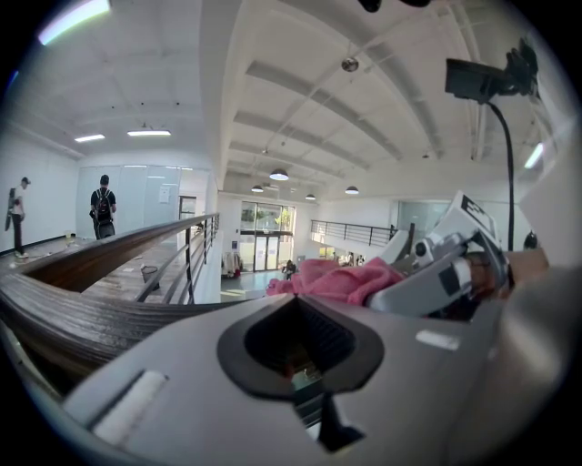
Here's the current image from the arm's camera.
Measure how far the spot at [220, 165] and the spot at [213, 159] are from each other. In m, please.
0.38 m
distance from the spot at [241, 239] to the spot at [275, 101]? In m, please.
6.50 m
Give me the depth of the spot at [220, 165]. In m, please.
2.74 m
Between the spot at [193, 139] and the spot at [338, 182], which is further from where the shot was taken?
The spot at [338, 182]
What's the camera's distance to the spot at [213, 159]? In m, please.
2.36 m
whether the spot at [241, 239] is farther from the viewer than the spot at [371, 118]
Yes
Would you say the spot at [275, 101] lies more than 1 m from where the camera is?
Yes
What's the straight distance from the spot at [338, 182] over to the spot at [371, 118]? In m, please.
4.29 m
